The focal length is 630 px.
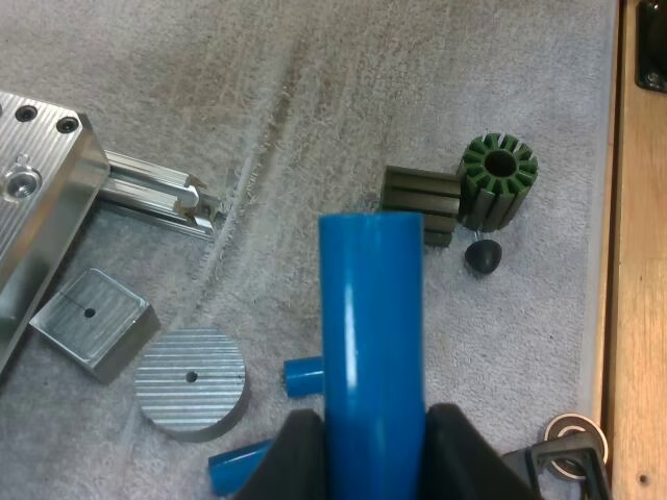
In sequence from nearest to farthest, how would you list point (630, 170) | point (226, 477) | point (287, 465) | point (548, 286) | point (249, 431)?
point (287, 465) → point (226, 477) → point (249, 431) → point (548, 286) → point (630, 170)

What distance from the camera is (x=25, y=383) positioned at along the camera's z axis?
0.296m

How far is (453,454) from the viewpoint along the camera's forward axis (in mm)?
75

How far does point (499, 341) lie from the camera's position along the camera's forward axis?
0.321 meters

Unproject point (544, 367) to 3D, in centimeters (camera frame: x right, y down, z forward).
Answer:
(9.8, 5.2, 31.6)

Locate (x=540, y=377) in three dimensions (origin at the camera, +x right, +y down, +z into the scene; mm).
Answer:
(95, 57, 314)

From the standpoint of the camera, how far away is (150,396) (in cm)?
27.0

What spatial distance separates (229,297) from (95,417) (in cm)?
8.2

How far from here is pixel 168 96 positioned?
0.374 m

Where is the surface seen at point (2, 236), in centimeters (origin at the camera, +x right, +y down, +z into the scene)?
(-14.4, -1.1, 26.9)

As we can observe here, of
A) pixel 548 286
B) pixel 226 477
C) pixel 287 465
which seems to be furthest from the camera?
pixel 548 286

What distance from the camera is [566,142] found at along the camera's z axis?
37.6cm

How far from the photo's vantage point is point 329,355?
85mm

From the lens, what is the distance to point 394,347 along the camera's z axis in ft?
0.261

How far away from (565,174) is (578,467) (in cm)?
16.6

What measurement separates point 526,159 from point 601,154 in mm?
76

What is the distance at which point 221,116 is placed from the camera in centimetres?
37.0

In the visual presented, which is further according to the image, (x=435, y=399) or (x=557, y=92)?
(x=557, y=92)

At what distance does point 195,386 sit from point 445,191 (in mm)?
152

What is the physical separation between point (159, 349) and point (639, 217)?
0.263 meters

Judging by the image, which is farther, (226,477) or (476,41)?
(476,41)

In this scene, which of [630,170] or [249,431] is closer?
[249,431]

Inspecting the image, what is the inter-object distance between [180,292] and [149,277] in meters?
0.018
